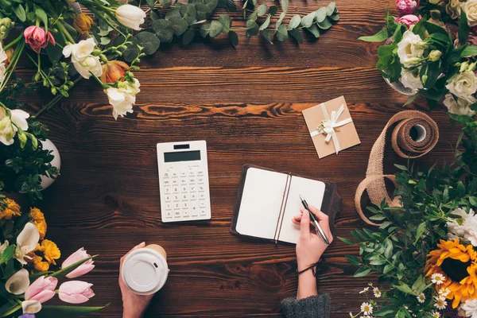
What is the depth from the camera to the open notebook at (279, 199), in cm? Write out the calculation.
Opposite edges: (236, 198), (334, 218)
True span across the view ≈ 29.6 cm
Span in pixels = √((334 − 236)² + (218 − 198)²) = 100 px
Focal length ≈ 400 px
Distance = focal length × true span / span in pixels = 400 × 29.6 / 100 = 118.4 cm
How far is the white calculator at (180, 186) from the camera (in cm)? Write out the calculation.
Opposite edges: (181, 141), (186, 221)
True span across the view ≈ 23.2 cm
Span in pixels = √((186 − 181)² + (221 − 141)²) = 80 px
Distance = focal length × true span / span in pixels = 400 × 23.2 / 80 = 116.0 cm
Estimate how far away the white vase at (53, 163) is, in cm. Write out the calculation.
Opposite edges: (48, 139), (47, 188)
True span across the view ≈ 12.9 cm
Span in pixels = √((48 − 47)² + (188 − 139)²) = 49 px
Distance = focal length × true span / span in pixels = 400 × 12.9 / 49 = 105.3 cm
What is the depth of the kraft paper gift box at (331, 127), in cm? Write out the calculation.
Opposite edges: (319, 103), (338, 153)
True span across the view ≈ 15.7 cm
Span in pixels = √((338 − 319)² + (153 − 103)²) = 53 px
Distance = focal length × true span / span in pixels = 400 × 15.7 / 53 = 118.5 cm
